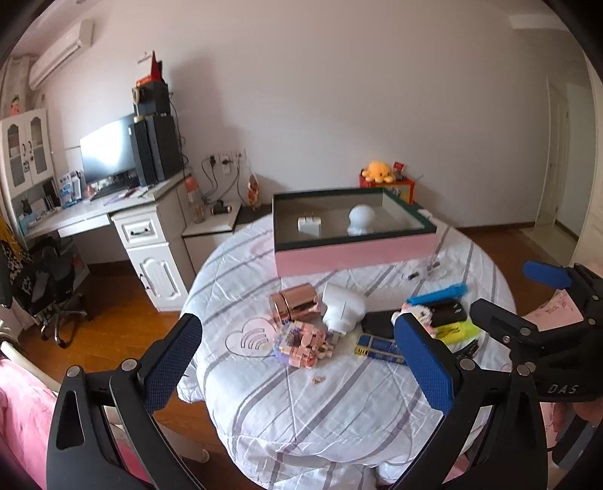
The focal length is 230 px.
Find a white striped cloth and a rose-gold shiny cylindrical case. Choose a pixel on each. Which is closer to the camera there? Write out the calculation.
White striped cloth: pixel (354, 429), depth ≈ 15.6 cm
Rose-gold shiny cylindrical case: pixel (294, 303), depth ≈ 26.0 cm
Depths: 15.6 < 26.0
Answer: white striped cloth
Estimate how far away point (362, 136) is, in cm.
133.1
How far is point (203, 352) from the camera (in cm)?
24.2
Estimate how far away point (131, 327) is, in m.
1.111
